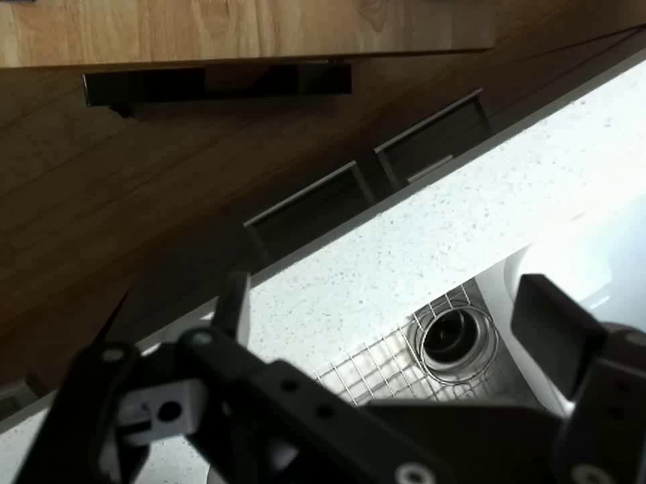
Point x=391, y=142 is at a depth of 680 millimetres.
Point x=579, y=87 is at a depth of 484 millimetres.
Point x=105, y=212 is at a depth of 1240 millimetres.
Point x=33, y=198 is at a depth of 1197 millimetres.
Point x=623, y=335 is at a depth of 127 millimetres.
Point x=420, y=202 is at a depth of 439 millimetres.
